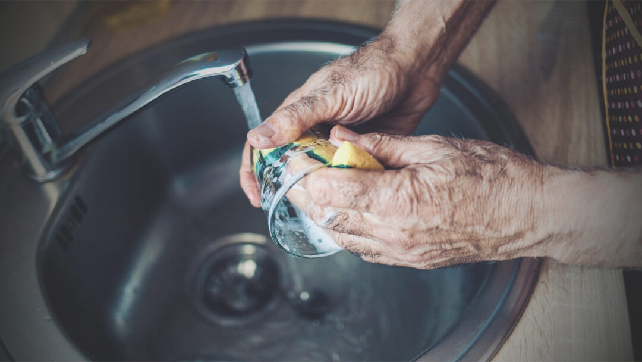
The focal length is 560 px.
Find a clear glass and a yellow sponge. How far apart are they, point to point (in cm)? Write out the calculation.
Clear glass: at (293, 196), depth ≈ 37.2 cm
Yellow sponge: at (320, 153), depth ≈ 35.0 cm
Gap across the image ≈ 3.3 cm
Depth gap = 37.2 − 35.0 = 2.2 cm
Straight-line distance = √(gap across the image² + depth gap²) = √(3.3² + 2.2²) = 4.0 cm
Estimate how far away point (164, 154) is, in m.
0.575
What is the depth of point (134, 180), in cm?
53.6
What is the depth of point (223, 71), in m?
0.395
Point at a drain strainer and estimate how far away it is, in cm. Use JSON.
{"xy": [236, 280], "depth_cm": 55.5}
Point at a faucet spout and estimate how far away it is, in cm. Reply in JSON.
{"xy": [160, 87], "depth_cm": 40.7}
